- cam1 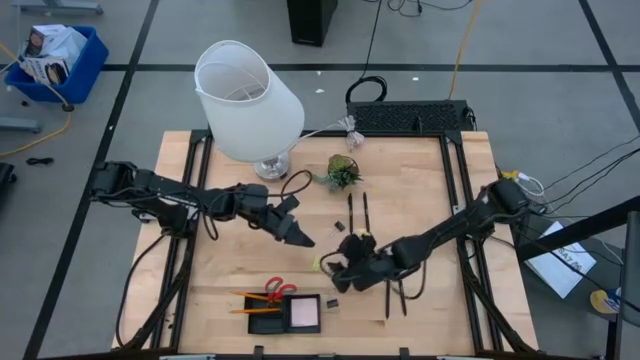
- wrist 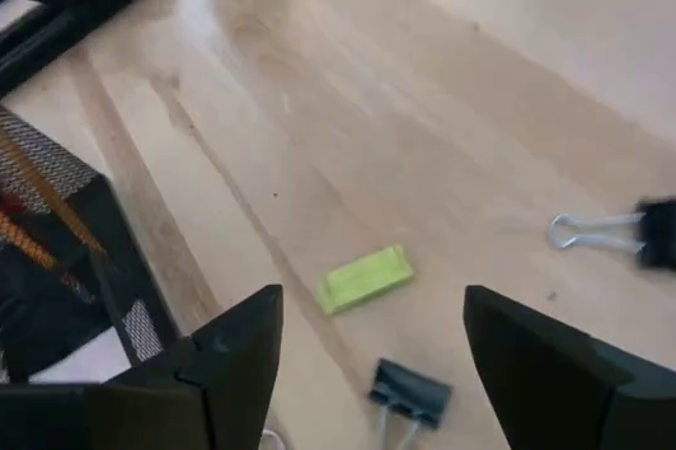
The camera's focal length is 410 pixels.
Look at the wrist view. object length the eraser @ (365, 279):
52 mm.
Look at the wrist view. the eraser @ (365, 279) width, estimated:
21 mm.
